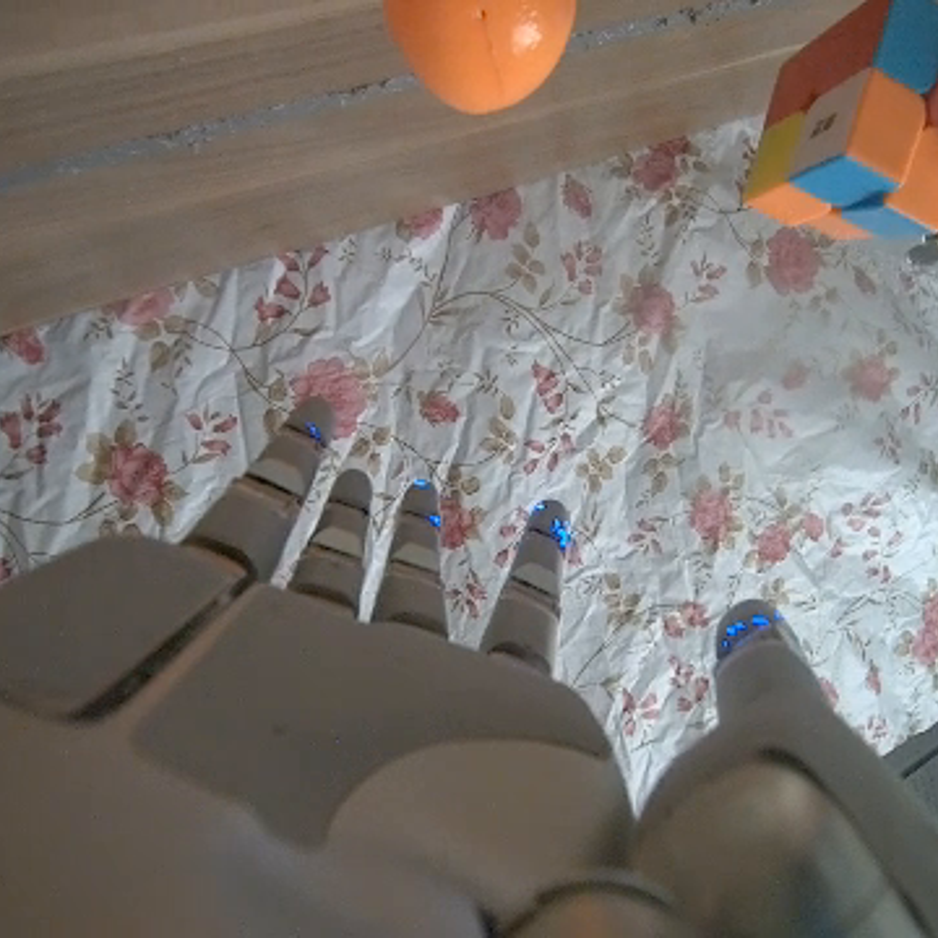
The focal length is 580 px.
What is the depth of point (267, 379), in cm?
58.4
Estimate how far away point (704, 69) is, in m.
0.510
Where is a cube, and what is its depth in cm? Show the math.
Position in the image: (863, 126)
Edges: (807, 119), (909, 157)
Size in the image = √((909 - 807)² + (157 - 119)²) = 109 px
Physical size ≈ 3.3 cm
Distance = focal length × physical size / size in the image = 580 × 3.3 / 109 = 17.6 cm
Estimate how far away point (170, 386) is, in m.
0.561
